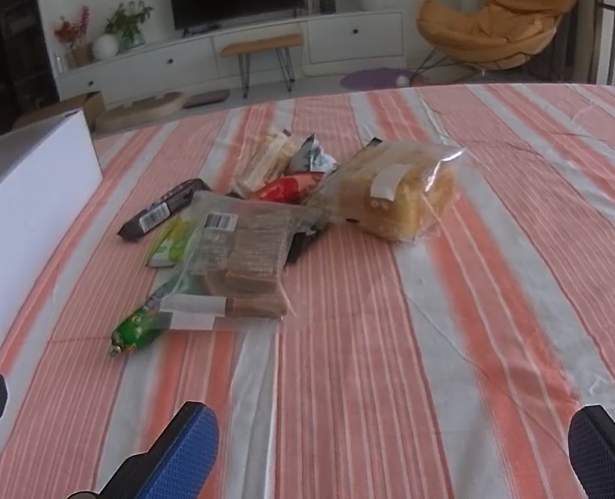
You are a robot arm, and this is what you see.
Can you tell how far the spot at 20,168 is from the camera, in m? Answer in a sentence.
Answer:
From the viewpoint of this photo, the spot at 20,168 is 0.374 m away.
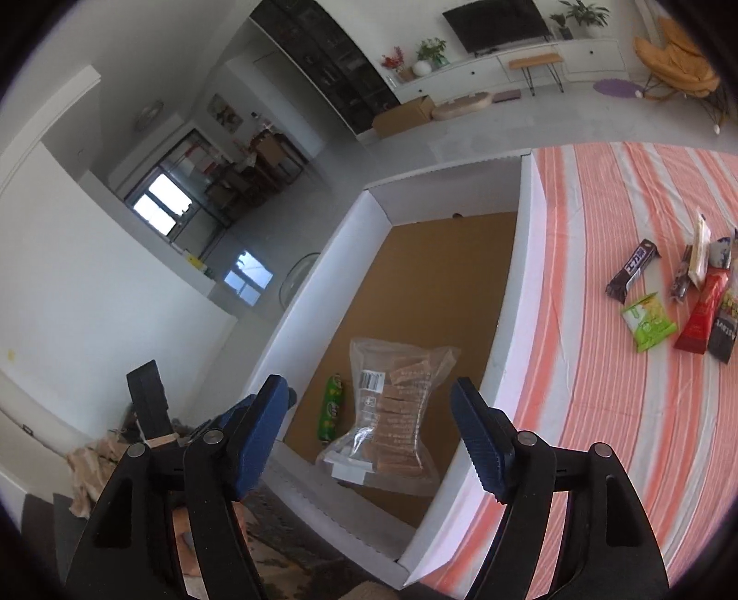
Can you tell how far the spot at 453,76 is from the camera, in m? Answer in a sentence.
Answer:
From the viewpoint of this photo, the spot at 453,76 is 1.904 m away.
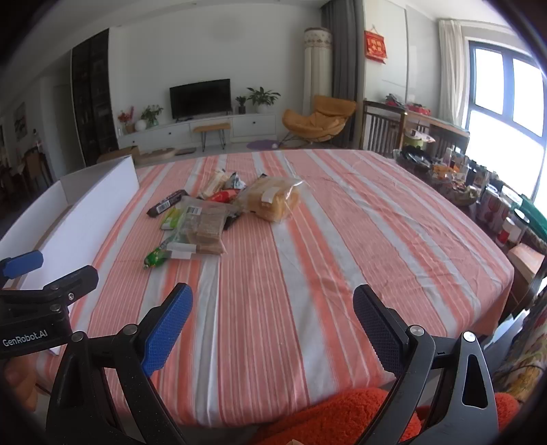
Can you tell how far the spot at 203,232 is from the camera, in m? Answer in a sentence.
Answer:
From the viewpoint of this photo, the spot at 203,232 is 0.298 m away.
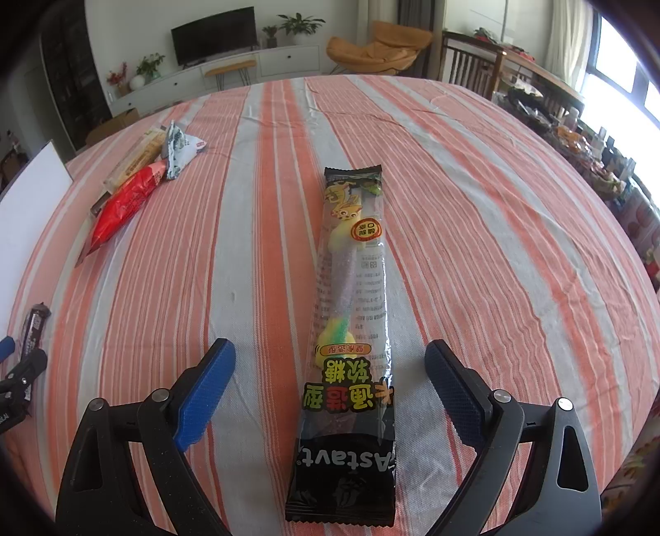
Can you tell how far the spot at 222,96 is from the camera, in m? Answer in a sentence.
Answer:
From the viewpoint of this photo, the spot at 222,96 is 0.362 m away.
